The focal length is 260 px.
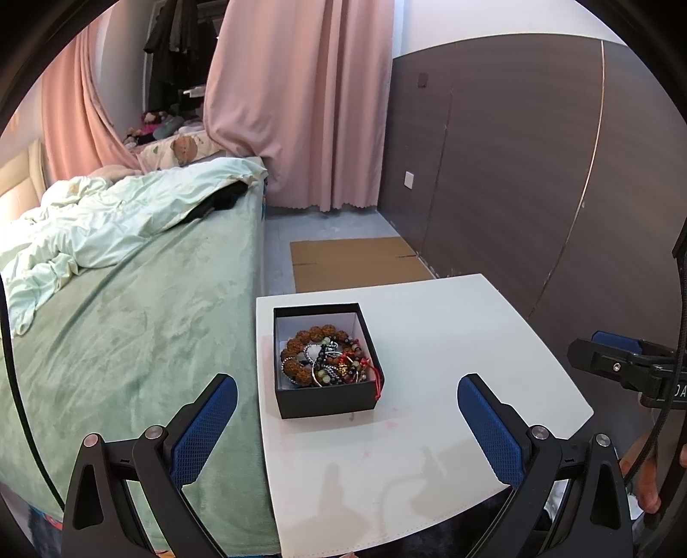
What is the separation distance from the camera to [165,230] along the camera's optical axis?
0.569m

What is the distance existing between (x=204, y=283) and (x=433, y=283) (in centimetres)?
41.0

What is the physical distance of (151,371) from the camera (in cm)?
26.9

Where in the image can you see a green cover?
[107, 344]

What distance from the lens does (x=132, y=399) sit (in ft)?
0.762

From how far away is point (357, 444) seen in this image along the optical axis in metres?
0.237

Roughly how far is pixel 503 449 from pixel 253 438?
245 mm

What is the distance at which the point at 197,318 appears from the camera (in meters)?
0.353

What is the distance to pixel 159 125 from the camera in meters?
1.418

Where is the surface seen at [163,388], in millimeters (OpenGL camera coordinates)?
(-224, -111, -255)

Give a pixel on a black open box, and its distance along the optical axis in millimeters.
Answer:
(326, 399), 238 millimeters

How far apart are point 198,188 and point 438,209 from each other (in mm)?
1012

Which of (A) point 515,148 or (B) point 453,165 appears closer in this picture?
(A) point 515,148

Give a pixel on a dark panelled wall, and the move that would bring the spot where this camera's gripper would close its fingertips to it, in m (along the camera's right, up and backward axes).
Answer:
[537, 193], offset (0.584, 0.353, -0.472)

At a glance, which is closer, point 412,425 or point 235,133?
point 412,425

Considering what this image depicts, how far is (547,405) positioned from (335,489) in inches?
11.45

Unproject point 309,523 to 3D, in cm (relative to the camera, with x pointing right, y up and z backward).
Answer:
(-3.1, -19.7, -16.8)

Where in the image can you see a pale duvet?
(107, 223)

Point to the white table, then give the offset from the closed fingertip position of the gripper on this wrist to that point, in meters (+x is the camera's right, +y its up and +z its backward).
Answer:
(451,344), offset (0.150, -0.030, -0.219)

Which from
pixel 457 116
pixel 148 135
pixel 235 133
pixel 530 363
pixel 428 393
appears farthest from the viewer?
pixel 148 135

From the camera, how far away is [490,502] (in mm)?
176

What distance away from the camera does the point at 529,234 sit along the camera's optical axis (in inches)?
26.32
